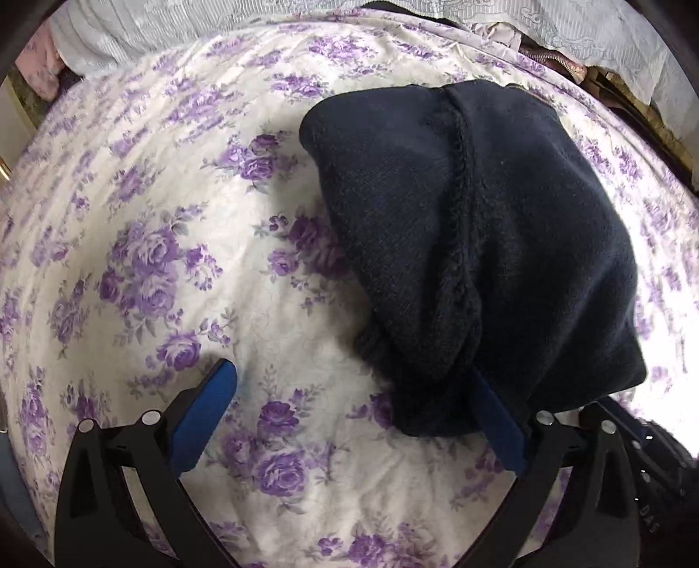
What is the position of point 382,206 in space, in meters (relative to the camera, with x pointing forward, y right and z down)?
(0.106, 0.015, -0.033)

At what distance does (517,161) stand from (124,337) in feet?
0.721

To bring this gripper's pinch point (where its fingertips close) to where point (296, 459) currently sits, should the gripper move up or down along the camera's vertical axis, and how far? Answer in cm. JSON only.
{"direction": "down", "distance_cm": 3.6}

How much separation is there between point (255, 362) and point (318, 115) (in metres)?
0.121

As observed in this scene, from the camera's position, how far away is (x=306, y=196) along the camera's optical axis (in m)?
0.146

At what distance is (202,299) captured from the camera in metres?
0.114

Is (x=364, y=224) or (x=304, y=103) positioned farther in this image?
(x=304, y=103)

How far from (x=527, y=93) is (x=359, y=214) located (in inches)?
6.85

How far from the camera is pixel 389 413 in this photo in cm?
10.3

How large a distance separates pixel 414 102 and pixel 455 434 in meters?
0.173

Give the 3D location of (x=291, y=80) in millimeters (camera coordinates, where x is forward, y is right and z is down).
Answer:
(185, -49, -185)

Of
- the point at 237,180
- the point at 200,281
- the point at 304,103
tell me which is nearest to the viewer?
the point at 200,281

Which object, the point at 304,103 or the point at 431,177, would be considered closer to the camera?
the point at 431,177

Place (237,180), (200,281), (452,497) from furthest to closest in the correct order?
(237,180), (200,281), (452,497)

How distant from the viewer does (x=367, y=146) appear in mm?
110

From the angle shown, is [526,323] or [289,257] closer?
[526,323]

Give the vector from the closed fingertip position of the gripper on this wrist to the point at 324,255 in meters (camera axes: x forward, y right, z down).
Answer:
(0.002, -0.010, -0.050)

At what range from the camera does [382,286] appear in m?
0.103

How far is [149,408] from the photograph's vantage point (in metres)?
0.088

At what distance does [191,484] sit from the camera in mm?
81

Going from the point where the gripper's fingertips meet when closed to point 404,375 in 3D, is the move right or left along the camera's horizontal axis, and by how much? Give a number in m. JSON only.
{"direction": "right", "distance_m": 0.024}

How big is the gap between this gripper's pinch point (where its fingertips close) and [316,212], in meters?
0.077

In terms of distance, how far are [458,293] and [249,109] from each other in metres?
0.197

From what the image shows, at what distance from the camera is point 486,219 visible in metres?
0.105

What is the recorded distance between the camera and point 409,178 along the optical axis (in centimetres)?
10.8

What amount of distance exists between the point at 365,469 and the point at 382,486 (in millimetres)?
12

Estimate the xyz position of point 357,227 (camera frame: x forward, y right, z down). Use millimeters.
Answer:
(106, 5, -24)
